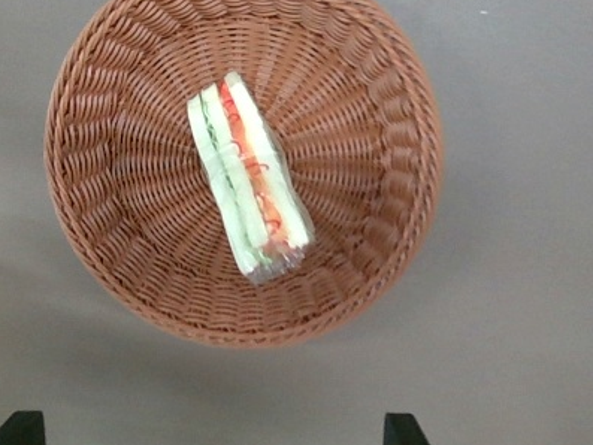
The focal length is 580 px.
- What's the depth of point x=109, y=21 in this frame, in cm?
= 40.4
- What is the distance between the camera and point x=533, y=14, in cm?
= 44.7
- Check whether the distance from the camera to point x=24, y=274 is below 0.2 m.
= no
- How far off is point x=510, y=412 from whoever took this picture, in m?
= 0.546
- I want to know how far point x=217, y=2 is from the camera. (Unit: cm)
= 42.6
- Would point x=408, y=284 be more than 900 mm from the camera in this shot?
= no
